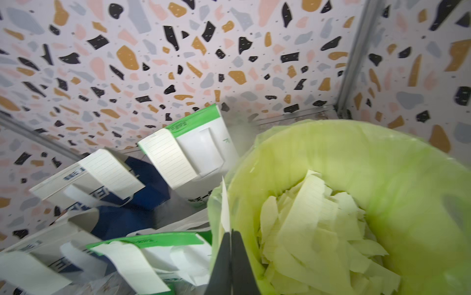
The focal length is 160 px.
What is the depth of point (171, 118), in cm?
65.4
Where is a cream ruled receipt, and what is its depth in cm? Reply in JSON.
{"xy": [159, 145], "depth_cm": 37.6}
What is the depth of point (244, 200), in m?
0.251
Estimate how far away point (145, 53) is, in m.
0.459
